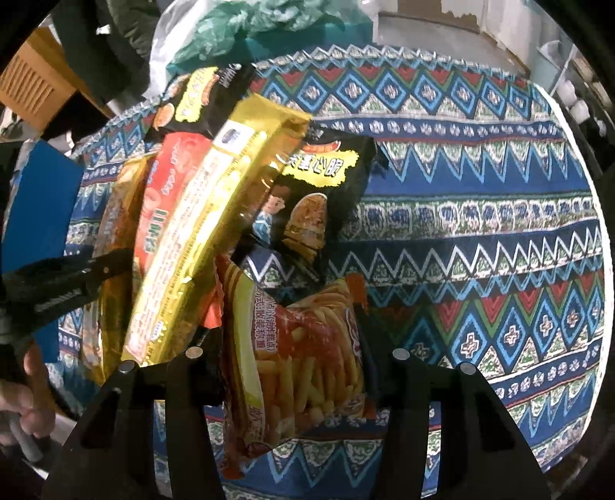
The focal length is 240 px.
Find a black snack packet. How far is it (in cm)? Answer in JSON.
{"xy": [321, 184], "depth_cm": 12.5}
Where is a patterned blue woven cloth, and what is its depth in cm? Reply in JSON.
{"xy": [477, 240], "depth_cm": 12.8}
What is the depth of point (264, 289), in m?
0.156
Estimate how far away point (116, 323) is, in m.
0.145
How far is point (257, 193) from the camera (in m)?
0.125
